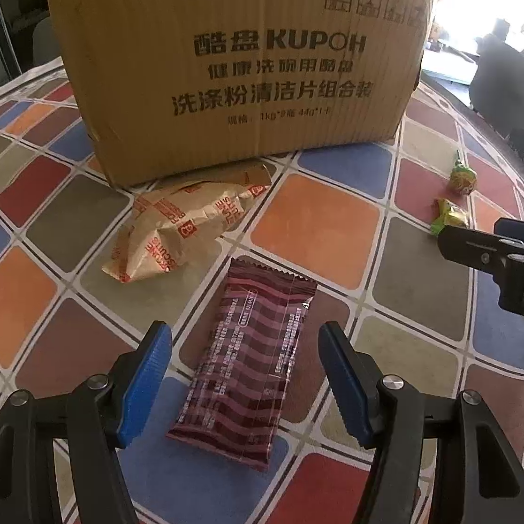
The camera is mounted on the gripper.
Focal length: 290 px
Prompt: What's the overall length of the tan biscuit packet (millimetres)? Just the number.
Response: 76

Prompt: How far is the maroon striped snack bar seen at x=231, y=410 located from the tan biscuit packet seen at x=173, y=220 (millimetres)? Just the number.
Response: 82

Prompt: At what distance from the camera does the maroon striped snack bar appear (millimetres)? Just the number.
Response: 107

